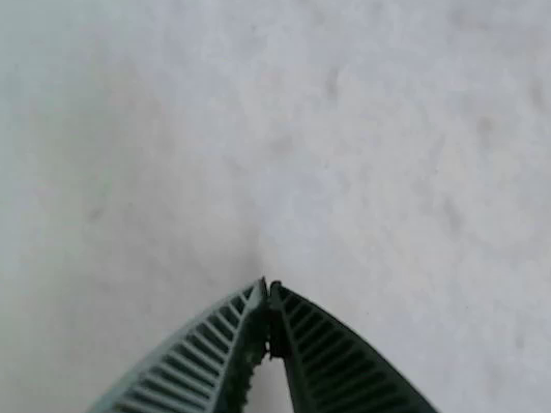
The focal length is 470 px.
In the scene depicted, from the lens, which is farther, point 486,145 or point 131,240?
point 131,240

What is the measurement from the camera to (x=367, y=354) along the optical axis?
3.78 inches

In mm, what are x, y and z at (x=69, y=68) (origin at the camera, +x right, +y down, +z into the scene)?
(-69, -47, 163)

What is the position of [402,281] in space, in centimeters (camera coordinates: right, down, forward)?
(3.5, 2.1, 12.7)

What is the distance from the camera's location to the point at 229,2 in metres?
0.151

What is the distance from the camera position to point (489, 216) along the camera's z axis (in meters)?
0.124

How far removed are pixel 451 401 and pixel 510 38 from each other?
0.100m

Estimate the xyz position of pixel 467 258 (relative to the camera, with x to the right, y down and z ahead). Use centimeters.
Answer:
(5.2, 1.4, 12.4)

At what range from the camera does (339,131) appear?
137 mm

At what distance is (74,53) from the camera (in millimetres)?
163

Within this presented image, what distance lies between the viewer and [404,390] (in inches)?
3.43

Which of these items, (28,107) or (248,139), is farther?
(28,107)

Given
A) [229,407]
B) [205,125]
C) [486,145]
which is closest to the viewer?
[229,407]

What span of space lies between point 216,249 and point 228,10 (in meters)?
0.076

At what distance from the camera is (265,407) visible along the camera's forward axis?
13.1cm

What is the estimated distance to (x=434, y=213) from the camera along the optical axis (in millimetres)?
128

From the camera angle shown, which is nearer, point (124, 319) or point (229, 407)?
point (229, 407)

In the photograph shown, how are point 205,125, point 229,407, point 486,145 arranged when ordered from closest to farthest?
point 229,407
point 486,145
point 205,125

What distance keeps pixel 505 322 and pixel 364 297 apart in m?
0.037

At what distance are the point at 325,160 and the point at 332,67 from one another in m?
0.028

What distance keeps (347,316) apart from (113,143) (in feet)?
0.303

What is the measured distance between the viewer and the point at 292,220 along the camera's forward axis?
0.137 metres
